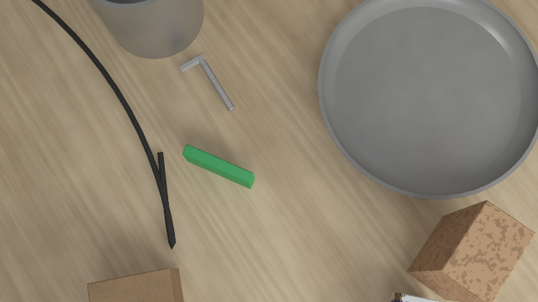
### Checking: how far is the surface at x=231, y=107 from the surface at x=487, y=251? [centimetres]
about 25.7 centimeters

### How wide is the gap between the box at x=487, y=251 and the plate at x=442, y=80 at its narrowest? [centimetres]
about 1.2 centimeters

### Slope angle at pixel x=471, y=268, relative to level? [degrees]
about 0°

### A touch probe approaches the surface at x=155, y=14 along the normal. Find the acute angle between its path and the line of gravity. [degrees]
about 89°

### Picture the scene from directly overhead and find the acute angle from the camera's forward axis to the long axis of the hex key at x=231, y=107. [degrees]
about 30°

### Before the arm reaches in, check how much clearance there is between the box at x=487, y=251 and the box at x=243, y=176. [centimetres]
about 15.8 centimeters

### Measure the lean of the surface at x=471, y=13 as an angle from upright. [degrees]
about 62°

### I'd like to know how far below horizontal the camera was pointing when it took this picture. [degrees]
about 77°

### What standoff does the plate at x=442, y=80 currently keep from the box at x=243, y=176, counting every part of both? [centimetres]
about 7.9 centimeters

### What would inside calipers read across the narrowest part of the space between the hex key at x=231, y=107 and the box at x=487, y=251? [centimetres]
about 21.5 centimeters

